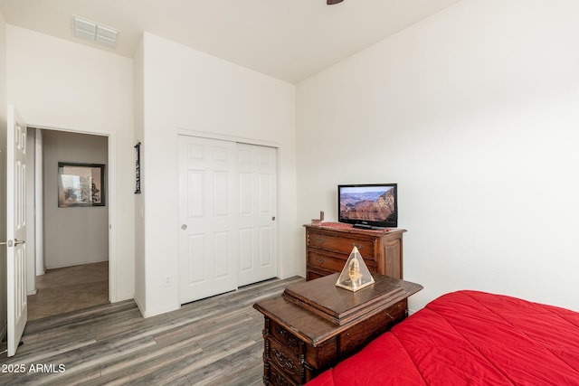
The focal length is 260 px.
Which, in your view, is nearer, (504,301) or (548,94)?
(504,301)

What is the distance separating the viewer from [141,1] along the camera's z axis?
2387mm

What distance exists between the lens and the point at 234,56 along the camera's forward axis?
339 centimetres

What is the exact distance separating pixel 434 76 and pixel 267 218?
2.75 m

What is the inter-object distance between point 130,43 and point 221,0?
1.41 meters

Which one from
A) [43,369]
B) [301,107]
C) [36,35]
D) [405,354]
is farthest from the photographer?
[301,107]

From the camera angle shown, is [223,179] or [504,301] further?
[223,179]

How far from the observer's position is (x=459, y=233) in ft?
8.04

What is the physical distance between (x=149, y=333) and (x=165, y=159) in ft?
5.90

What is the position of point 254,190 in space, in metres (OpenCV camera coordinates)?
(-0.52, -0.04, 3.87)

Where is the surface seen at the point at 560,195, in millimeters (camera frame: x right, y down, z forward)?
(2023, 20, 1945)

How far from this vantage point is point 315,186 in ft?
12.8

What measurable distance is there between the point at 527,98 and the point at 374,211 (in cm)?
158

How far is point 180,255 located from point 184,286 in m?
0.38

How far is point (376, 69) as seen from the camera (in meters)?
3.09

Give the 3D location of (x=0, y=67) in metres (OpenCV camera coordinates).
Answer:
(-2.76, -1.20, 2.48)

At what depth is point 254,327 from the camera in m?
2.58

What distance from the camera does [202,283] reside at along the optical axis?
3.29 metres

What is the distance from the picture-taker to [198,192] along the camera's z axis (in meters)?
3.29

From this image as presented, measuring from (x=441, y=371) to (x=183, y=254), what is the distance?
9.47 feet

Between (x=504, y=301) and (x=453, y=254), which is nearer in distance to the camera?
(x=504, y=301)

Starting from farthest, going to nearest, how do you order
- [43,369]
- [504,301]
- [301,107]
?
[301,107]
[43,369]
[504,301]

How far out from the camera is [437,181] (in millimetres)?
2588
